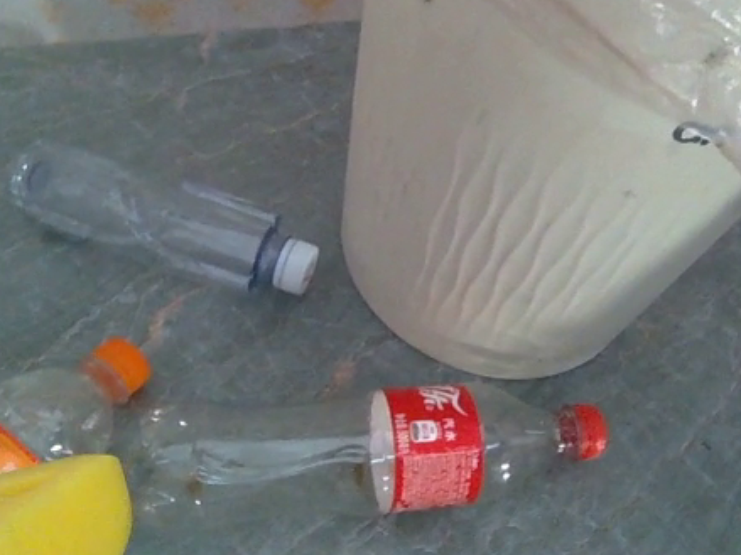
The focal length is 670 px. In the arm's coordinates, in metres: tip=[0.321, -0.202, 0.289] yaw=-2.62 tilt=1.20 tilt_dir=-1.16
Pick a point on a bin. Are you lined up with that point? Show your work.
Bin: pixel (554, 191)
Where the gripper would land if lowered straight down: below the image
Offset right in the image ~ 0.070 m
Offset up in the image ~ 0.160 m
Image right, in the arm's axes = (cos(yaw), sin(yaw)) = (cos(-2.62), sin(-2.62)) = (-0.867, -0.498)
Image up, in the arm's axes = (-sin(yaw), cos(yaw)) = (0.498, -0.867)
Move = offset right * image right + offset up * image up = 0.070 * (-0.867, -0.498) + 0.160 * (0.498, -0.867) = (0.019, -0.174) m
Target = tip + move = (0.321, -0.202) + (0.019, -0.174) = (0.340, -0.376) m
Length of the move = sqrt(0.019**2 + (-0.174)**2) = 0.175 m
Lined up (within 0.02 m)? 0.175 >= 0.02, so no
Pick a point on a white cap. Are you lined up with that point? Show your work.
White cap: pixel (296, 267)
Where the gripper would land if lowered straight down: below the image
Offset right in the image ~ -0.030 m
Offset up in the image ~ 0.210 m
Image right, in the arm's axes = (cos(yaw), sin(yaw)) = (cos(-2.62), sin(-2.62)) = (-0.867, -0.498)
Image up, in the arm's axes = (-sin(yaw), cos(yaw)) = (0.498, -0.867)
Move = offset right * image right + offset up * image up = -0.030 * (-0.867, -0.498) + 0.210 * (0.498, -0.867) = (0.131, -0.167) m
Target = tip + move = (0.321, -0.202) + (0.131, -0.167) = (0.452, -0.369) m
Length of the move = sqrt(0.131**2 + (-0.167)**2) = 0.212 m
Lined up (within 0.02 m)? 0.212 >= 0.02, so no
